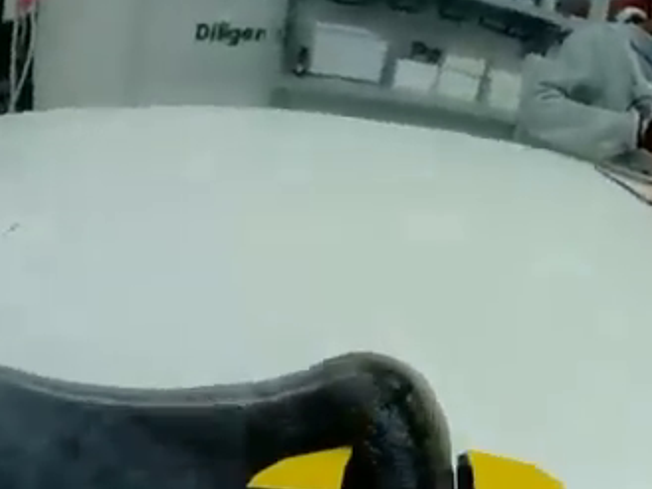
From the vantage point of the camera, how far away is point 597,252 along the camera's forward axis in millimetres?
352

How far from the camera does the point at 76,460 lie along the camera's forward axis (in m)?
0.12

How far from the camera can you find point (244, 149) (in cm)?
53.3

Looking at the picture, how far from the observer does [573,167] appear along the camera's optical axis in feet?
2.33

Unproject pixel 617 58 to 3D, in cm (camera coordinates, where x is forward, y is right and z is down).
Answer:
(75.8, 67.7, -46.9)

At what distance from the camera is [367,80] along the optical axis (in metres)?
2.01

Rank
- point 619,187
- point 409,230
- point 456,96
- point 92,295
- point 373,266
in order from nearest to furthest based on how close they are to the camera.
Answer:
point 92,295
point 373,266
point 409,230
point 619,187
point 456,96

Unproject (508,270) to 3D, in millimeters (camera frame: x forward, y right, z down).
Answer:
(304, 141, 20)

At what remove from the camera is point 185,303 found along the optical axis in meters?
0.23

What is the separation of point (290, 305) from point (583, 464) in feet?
0.58

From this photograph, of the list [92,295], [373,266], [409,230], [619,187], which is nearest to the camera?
[92,295]

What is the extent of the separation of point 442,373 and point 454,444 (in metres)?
0.05

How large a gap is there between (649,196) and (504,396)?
0.69 meters

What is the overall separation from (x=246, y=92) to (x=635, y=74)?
205.6 centimetres

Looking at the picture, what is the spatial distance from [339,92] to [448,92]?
57.5 cm

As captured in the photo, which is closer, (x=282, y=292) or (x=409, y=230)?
(x=282, y=292)

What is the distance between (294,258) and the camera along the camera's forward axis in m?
0.29

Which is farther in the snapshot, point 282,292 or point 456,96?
point 456,96

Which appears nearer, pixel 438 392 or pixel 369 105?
pixel 438 392

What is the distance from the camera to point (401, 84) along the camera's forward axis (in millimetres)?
2018

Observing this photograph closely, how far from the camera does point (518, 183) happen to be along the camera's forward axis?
537 millimetres

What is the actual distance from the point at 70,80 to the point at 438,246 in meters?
2.72

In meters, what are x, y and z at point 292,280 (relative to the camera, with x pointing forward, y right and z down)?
(0.267, -0.022, 0.023)
